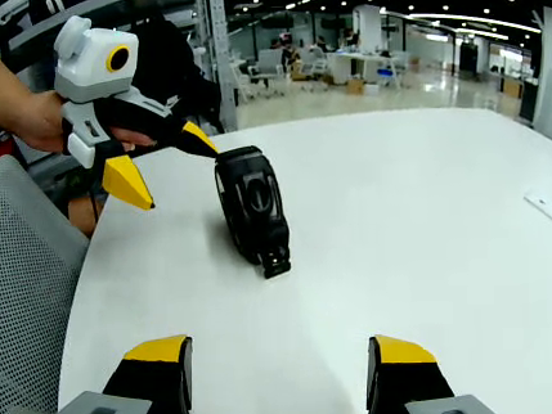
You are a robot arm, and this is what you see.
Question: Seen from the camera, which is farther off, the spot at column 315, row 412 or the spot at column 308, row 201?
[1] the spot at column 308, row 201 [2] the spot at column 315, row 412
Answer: 1

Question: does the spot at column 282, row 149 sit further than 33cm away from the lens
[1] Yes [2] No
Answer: 1

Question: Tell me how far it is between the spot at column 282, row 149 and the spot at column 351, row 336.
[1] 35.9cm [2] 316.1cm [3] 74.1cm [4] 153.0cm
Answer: 1

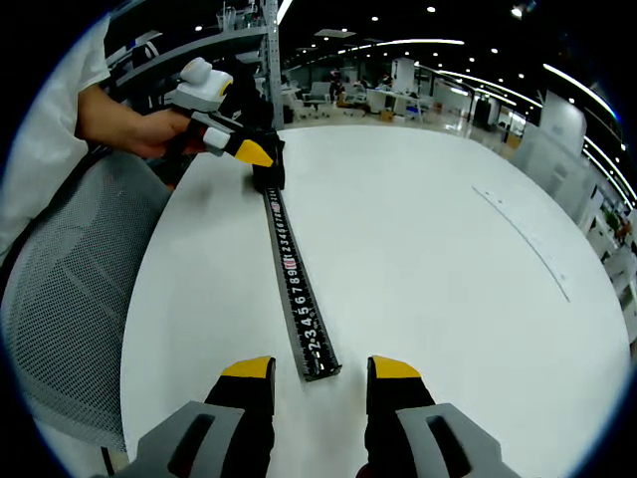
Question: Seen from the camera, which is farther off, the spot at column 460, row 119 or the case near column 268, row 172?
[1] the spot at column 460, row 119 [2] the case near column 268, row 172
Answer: 1

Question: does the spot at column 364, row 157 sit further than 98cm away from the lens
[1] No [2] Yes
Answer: 1

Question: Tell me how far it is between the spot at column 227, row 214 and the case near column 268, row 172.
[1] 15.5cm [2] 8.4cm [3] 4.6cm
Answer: 2

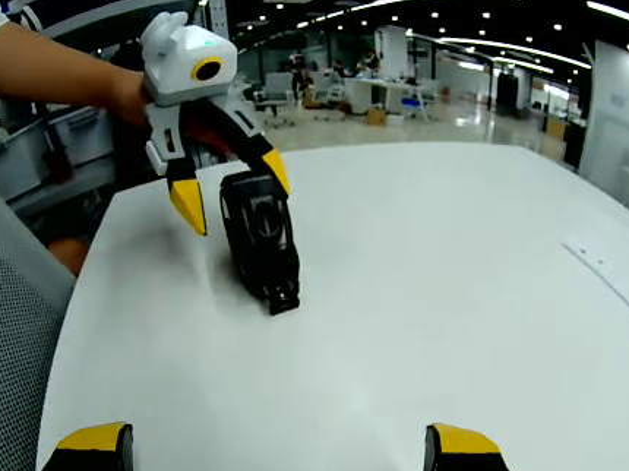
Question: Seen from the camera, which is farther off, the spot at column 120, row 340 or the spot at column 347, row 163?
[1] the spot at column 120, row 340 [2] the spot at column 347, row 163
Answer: 2

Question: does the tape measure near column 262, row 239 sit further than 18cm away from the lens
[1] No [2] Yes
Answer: 2

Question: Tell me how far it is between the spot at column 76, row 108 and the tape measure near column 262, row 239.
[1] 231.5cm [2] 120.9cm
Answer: 2

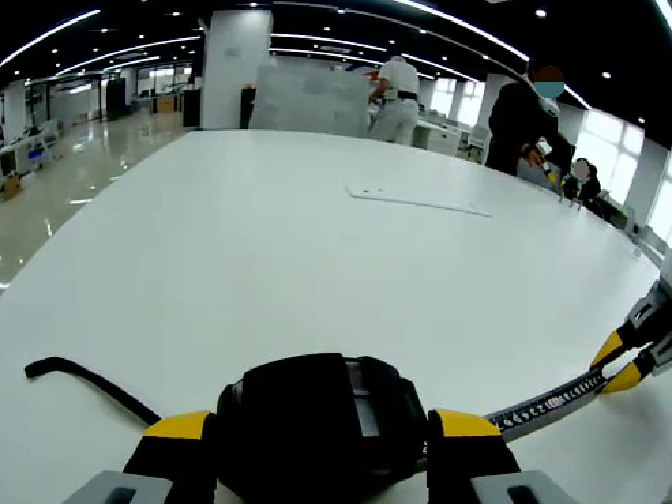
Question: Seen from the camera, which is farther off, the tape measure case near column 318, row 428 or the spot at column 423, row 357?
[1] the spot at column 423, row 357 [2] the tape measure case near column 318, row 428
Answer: 1

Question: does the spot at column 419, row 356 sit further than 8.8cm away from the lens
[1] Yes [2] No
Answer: 1

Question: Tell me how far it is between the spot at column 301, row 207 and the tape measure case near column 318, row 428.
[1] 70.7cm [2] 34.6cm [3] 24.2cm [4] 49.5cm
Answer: 2

